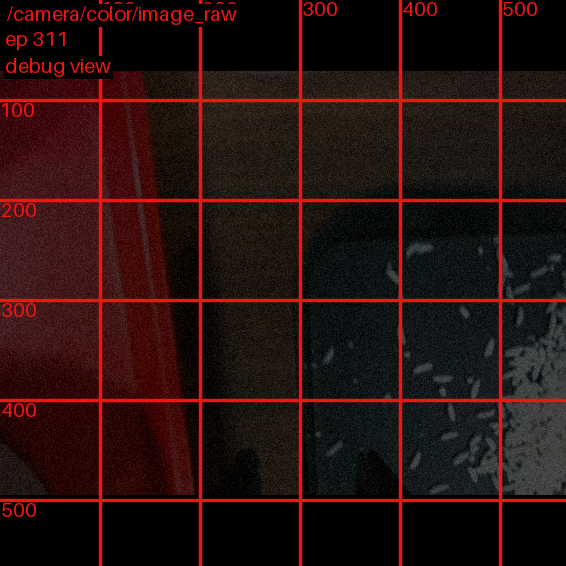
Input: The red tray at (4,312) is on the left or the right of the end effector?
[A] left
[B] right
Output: A
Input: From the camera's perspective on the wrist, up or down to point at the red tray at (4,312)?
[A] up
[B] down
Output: A
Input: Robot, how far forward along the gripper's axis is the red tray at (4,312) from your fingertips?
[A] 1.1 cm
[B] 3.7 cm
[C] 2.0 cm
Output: B
